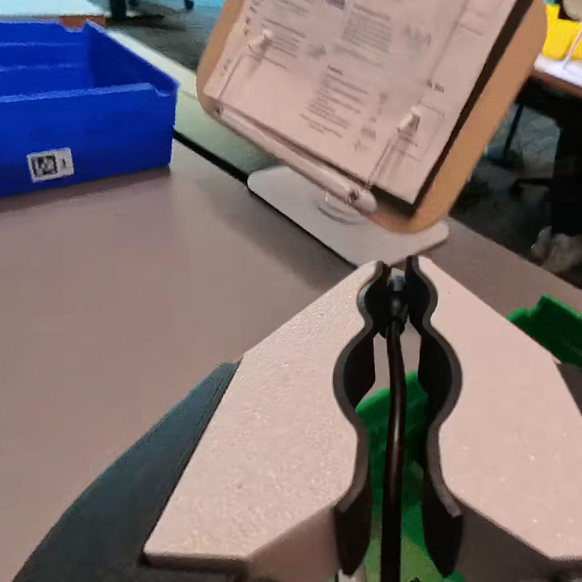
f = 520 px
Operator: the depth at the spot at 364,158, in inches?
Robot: 18.9 in
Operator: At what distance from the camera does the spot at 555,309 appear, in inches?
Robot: 14.9 in
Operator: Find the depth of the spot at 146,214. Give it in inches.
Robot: 23.8 in
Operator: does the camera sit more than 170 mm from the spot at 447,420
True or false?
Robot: False
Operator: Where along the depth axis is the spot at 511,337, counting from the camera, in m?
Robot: 0.094 m
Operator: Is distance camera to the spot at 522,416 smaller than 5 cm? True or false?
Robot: False
